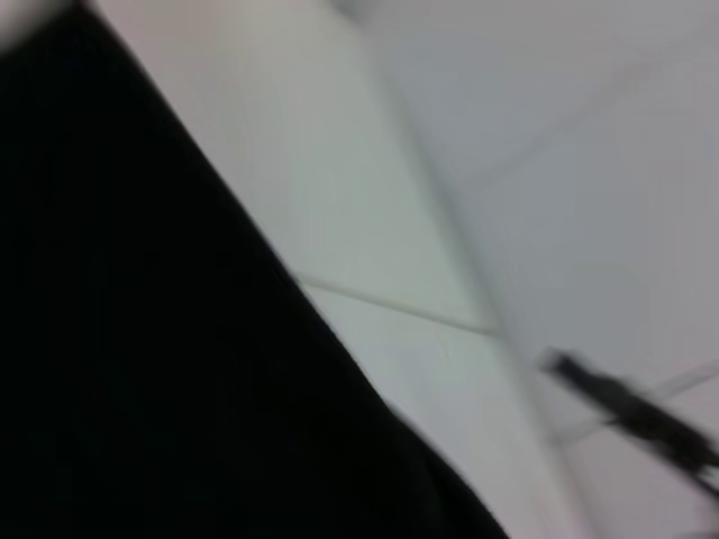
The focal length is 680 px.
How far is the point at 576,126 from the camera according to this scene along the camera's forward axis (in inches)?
34.29

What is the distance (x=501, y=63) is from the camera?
0.934 meters

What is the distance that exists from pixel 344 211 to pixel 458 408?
245 millimetres

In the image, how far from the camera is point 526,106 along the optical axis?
0.909 meters

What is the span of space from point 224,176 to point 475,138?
1.623 feet

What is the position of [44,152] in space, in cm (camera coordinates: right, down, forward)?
(-17.0, -6.7, 38.2)

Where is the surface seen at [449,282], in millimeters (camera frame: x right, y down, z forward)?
(134, 13, 931)

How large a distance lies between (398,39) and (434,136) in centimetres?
16.7

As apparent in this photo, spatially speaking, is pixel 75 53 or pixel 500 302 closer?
pixel 75 53

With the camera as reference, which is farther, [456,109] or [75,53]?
[456,109]

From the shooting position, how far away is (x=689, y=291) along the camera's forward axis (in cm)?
78.2

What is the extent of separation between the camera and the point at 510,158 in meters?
0.911

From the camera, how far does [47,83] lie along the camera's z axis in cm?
41.3

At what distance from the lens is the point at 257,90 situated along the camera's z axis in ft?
2.308

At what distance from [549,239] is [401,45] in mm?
374

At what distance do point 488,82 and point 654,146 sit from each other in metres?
0.238

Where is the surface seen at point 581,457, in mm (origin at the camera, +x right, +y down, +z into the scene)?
(272, 219, 818)

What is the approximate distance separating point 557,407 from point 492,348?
10.7 cm

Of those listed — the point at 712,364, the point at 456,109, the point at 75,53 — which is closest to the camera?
the point at 75,53

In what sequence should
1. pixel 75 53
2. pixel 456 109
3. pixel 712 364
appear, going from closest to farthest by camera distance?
1. pixel 75 53
2. pixel 712 364
3. pixel 456 109

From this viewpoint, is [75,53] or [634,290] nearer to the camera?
[75,53]

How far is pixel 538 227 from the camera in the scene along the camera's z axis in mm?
880

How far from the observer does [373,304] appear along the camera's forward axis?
26.72 inches
